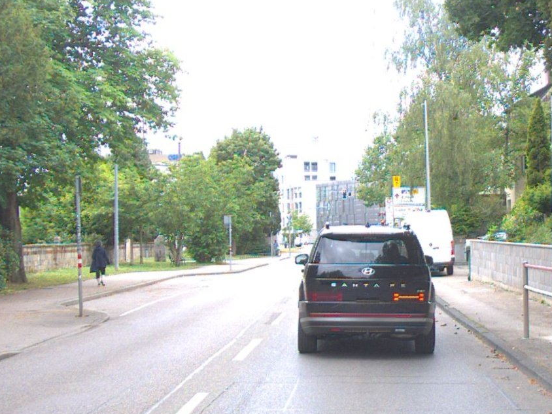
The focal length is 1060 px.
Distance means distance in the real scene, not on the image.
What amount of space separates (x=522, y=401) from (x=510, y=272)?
746 inches

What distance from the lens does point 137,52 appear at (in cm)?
4202

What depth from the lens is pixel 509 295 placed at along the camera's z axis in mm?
23388

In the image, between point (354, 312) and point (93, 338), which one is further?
point (93, 338)

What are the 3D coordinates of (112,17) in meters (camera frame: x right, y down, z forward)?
(-6.04, -6.72, 40.44)

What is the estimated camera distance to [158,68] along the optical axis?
141 ft

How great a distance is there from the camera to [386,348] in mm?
14210

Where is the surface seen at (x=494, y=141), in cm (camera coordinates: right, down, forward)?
(1311, -375, 6261)

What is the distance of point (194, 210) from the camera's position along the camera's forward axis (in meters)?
61.7

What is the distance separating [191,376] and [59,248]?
4563 centimetres

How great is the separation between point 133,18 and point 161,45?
4.69 ft

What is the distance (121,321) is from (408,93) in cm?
4193

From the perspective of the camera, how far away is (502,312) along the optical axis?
19.1 meters

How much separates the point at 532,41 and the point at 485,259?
15.1 m

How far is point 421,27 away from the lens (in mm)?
63059

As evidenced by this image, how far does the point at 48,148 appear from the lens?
32.2m

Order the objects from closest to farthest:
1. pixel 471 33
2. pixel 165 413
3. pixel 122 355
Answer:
pixel 165 413, pixel 122 355, pixel 471 33

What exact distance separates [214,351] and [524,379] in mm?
4469

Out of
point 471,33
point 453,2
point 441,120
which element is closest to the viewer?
point 453,2

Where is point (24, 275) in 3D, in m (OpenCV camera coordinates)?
(-9.50, 2.51, 41.18)

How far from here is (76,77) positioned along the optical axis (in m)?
39.4

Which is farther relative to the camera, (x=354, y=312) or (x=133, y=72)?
(x=133, y=72)
